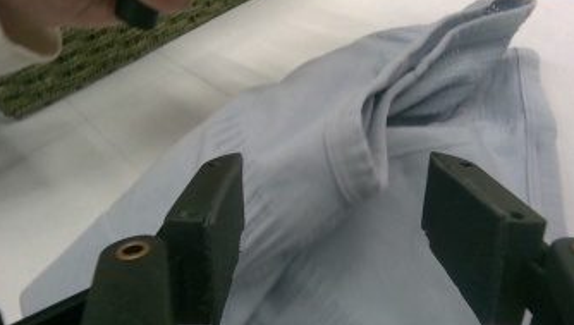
**Please tell me the depth of the point at x=435, y=251 as seen from the camera. Answer in millimetres. Tell me briefly.**
Estimated at 95 millimeters.

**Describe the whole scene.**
A pale blue-grey cloth lies rumpled and partly folded on a white surface with thin lines, between two dark gripper jaws. At the upper left there is an olive-green woven object, with part of a hand and something dark near it.

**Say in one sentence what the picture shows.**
A gripper's two dark jaws are positioned over a rumpled pale blue-grey cloth on a white surface.

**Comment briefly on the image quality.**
Somewhat soft and grainy

**Depth comparison between the point at x=45, y=214 and the point at x=148, y=81: which is farther? Tell me briefly.**
The point at x=148, y=81 is further away.

**For the point at x=470, y=250 and the point at x=293, y=279, which is farther from the camera? Tell me briefly.**
The more distant is the point at x=293, y=279.

**What is the depth value of the point @ x=150, y=38 in millimetres? Tell me briefly.**
Close to 362 millimeters.

